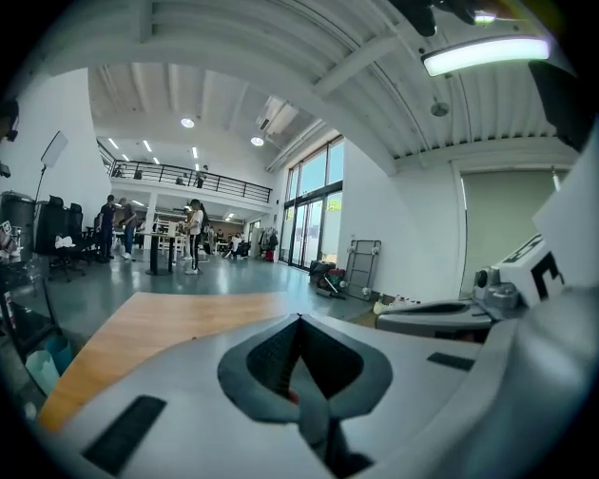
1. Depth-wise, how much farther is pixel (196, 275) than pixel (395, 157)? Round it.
51 cm
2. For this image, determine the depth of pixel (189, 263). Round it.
344 cm
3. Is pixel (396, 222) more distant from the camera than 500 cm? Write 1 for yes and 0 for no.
0
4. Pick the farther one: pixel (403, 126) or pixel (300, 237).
Pixel (300, 237)
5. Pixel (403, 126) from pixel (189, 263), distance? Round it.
548 cm
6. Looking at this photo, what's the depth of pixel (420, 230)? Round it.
194 cm
